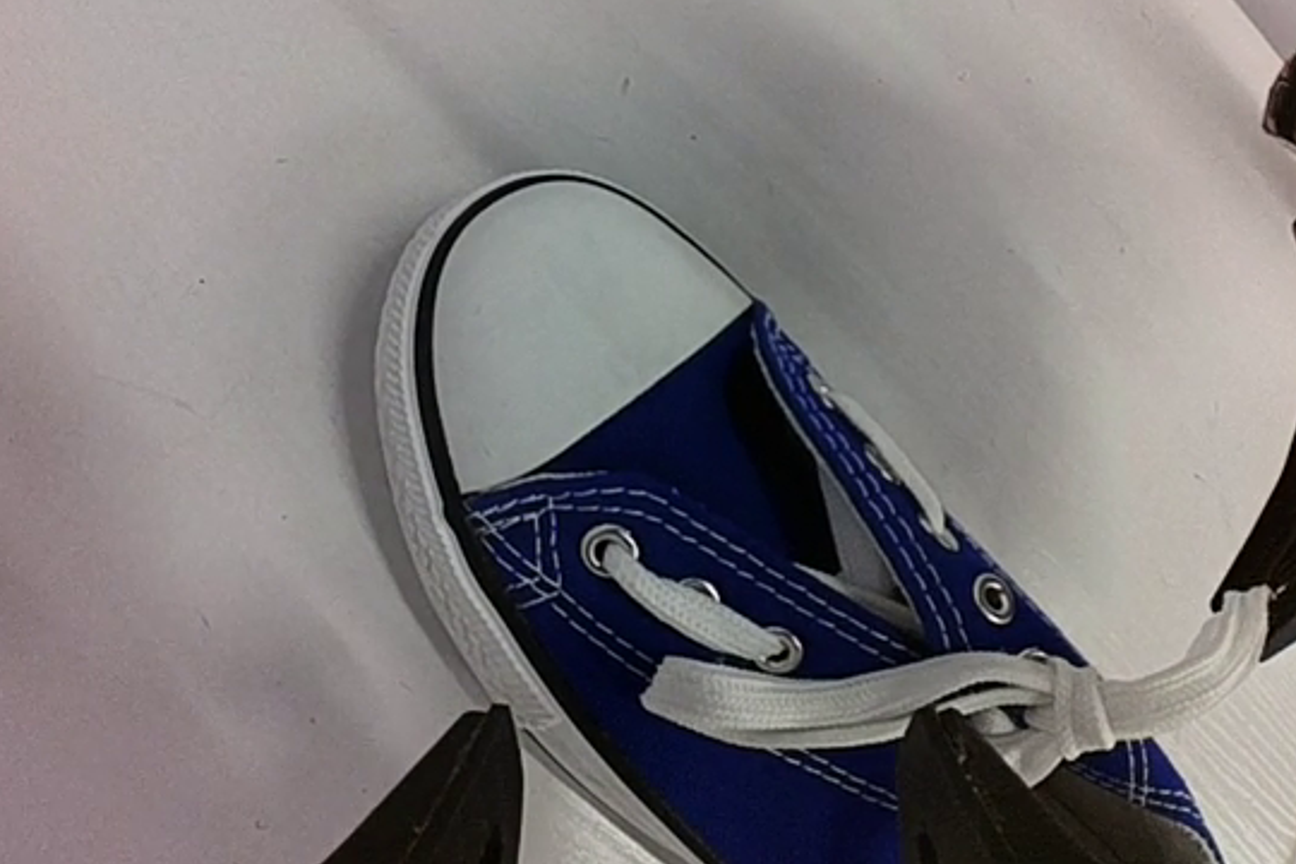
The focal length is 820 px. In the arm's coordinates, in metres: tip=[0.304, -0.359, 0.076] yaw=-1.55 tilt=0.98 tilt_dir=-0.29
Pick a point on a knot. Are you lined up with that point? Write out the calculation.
Knot: pixel (1066, 702)
Where the gripper would land if lowered vertically: (623, 733)
Gap right in the picture ≈ 0.064 m
Gap up in the picture ≈ 0.002 m
Picture right, in the arm's axes = (cos(yaw), sin(yaw)) = (cos(-1.55), sin(-1.55)) = (0.021, -1.000)
Picture up, in the arm's axes = (-sin(yaw), cos(yaw)) = (1.000, 0.021)
Move = gap right * picture right + gap up * picture up = 0.064 * (0.021, -1.000) + 0.002 * (1.000, 0.021) = (0.003, -0.064) m
New position = tip + move = (0.304, -0.359) + (0.003, -0.064) = (0.307, -0.423) m
Distance to move = sqrt(0.003^2 + (-0.064)^2) = 0.064 m
Lined up (within 0.02 m)? 0.064 >= 0.02, so no
